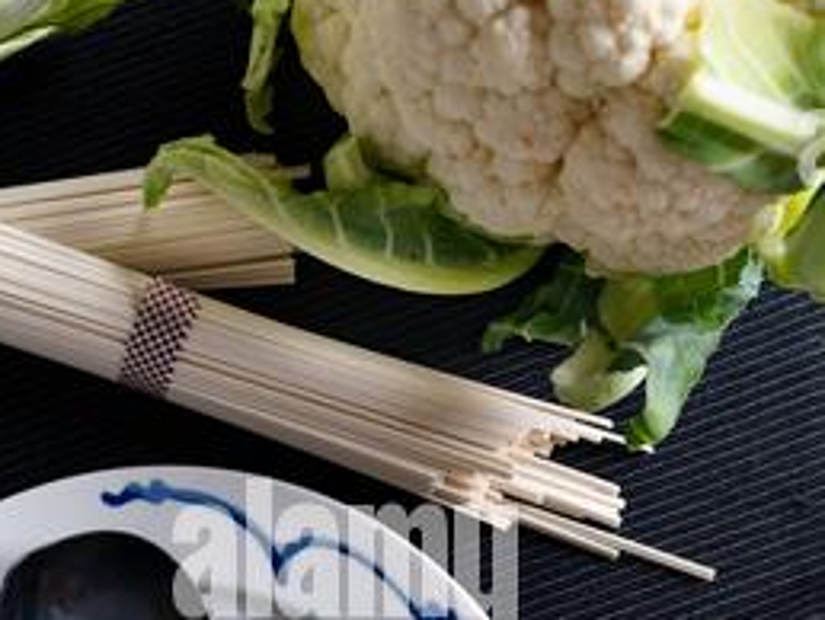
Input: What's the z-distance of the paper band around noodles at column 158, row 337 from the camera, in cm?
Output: 90.3
